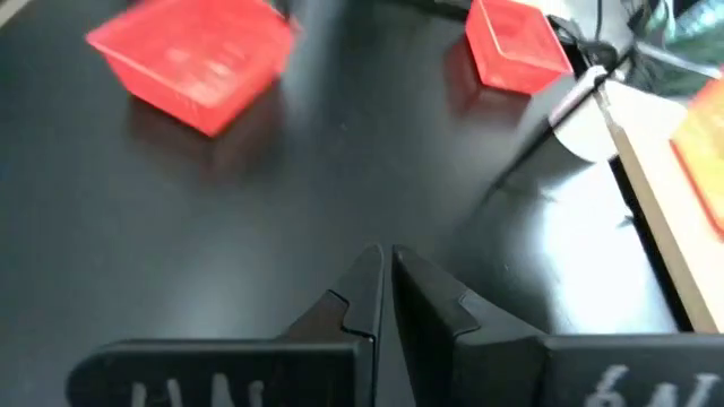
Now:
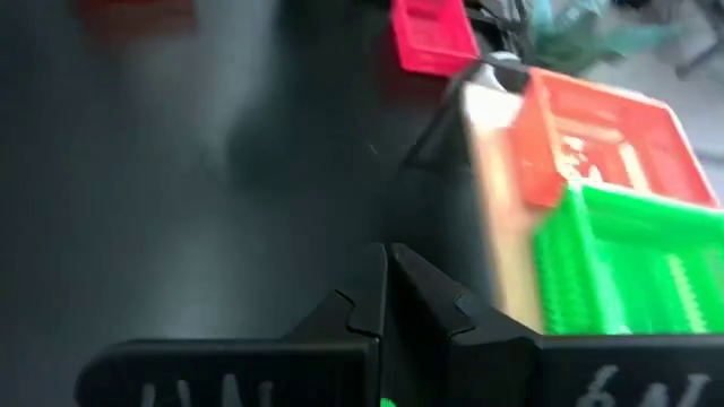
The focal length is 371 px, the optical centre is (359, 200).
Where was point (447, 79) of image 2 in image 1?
[531, 96]
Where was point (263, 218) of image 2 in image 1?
[333, 238]
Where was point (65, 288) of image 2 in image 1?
[75, 312]
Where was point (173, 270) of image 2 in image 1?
[220, 298]
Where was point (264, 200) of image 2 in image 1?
[334, 215]
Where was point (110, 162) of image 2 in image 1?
[151, 154]
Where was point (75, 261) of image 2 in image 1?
[94, 276]
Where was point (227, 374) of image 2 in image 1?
on the gripper
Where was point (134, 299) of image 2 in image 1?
[165, 333]
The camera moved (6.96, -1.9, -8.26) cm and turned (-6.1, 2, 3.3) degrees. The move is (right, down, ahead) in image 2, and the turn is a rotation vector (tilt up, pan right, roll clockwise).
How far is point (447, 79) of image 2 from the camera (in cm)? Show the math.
Match in image 1: (531, 96)
Lens distortion: small
Corrected for the turn = (531, 96) rotated by (6.1, -2, -3.3) degrees = (514, 44)
Shift in x = 514 - 447 = 67 px
Pixels from centre = 514 - 359 = 155 px
Depth = (focal length * move right - pixels from centre * move ahead) / shift = (371 * 6.96 - 155 * (-8.26)) / 67 = (2582.16 - (-1280.3)) / 67 = 3862.46 / 67 = 57.6 cm
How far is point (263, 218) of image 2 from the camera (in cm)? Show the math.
Match in image 1: (333, 238)
Lens distortion: small
Corrected for the turn = (333, 238) rotated by (6.1, -2, -3.3) degrees = (321, 200)
Shift in x = 321 - 263 = 58 px
Pixels from centre = 321 - 359 = -38 px
Depth = (focal length * move right - pixels from centre * move ahead) / shift = (371 * 6.96 - (-38) * (-8.26)) / 58 = (2582.16 - 313.88) / 58 = 2268.28 / 58 = 39.1 cm
